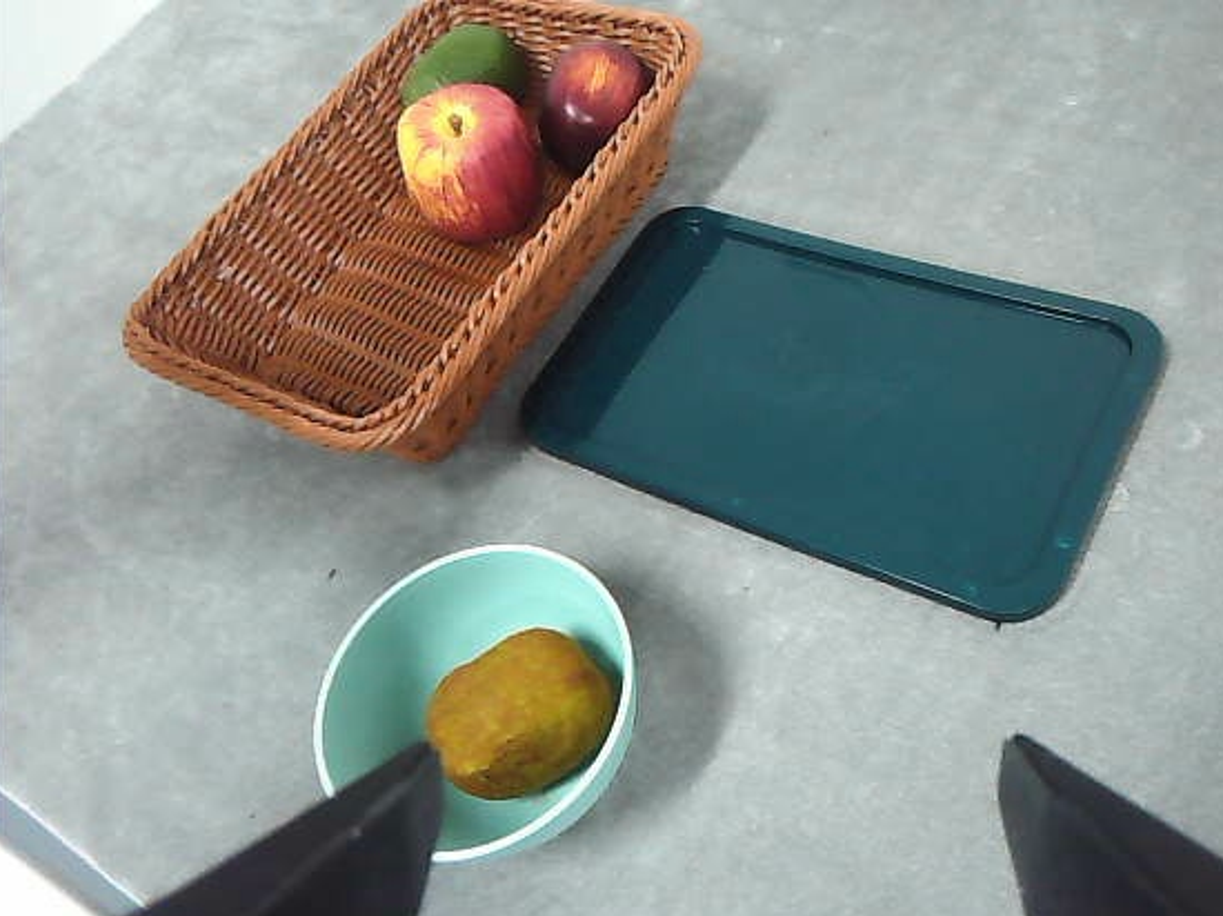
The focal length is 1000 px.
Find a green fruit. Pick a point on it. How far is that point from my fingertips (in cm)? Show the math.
Where the fingertips would meet: at (728, 771), depth ≈ 12.3 cm
Green fruit: at (470, 58), depth ≈ 54.0 cm
Forward = object depth - fingertip depth = 54.0 - 12.3 = 41.7 cm
Right of the fingertips ≈ -13.5 cm
Down from the fingertips ≈ -28.3 cm
Distance = √(forward² + right² + down²) = √(41.7² + (-13.5)² + (-28.3)²) = 52.2 cm
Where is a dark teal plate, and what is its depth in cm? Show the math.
Location: (857, 399)
Opposite edges: (596, 295), (1112, 484)
Size in pixels = √((1112 - 596)² + (484 - 295)²) = 550 px
Actual size ≈ 26.9 cm
Depth = focal length · actual size / size in pixels = 1000 · 26.9 / 550 = 48.9 cm
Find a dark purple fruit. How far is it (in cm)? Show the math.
Location: (592, 92)
Opposite edges: (547, 138), (629, 50)
Size in pixels = √((629 - 547)² + (138 - 50)²) = 120 px
Actual size ≈ 6.0 cm
Depth = focal length · actual size / size in pixels = 1000 · 6.0 / 120 = 50.0 cm
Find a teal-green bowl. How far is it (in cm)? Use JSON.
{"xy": [365, 668], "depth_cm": 38.2}
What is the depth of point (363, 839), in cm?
9.9
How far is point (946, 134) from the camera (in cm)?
53.7
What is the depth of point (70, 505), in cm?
52.7
